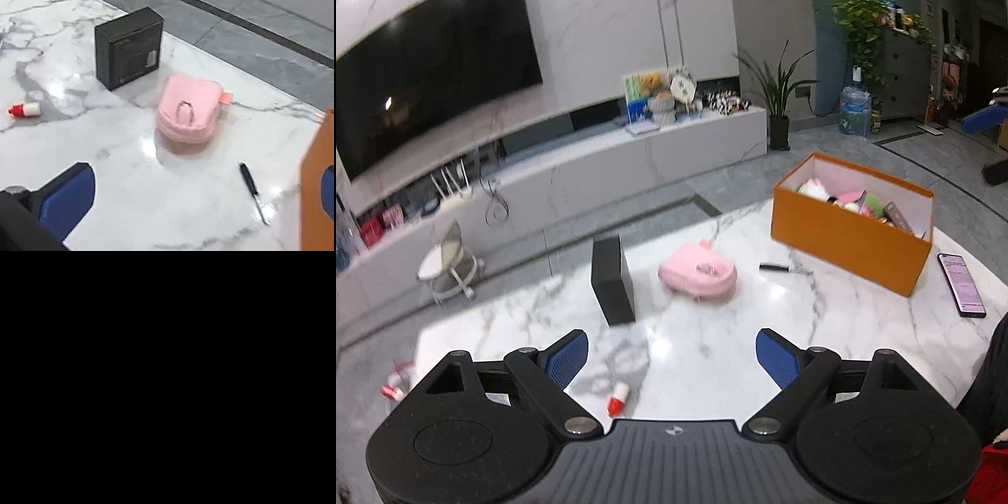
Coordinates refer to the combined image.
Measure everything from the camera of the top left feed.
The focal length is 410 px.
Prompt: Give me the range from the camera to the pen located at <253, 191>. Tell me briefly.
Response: Around 51.2 cm.

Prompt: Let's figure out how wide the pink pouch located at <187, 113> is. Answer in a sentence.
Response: My estimate is 8.4 cm.

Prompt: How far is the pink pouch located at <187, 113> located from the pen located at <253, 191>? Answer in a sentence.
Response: I'd say 13.4 cm.

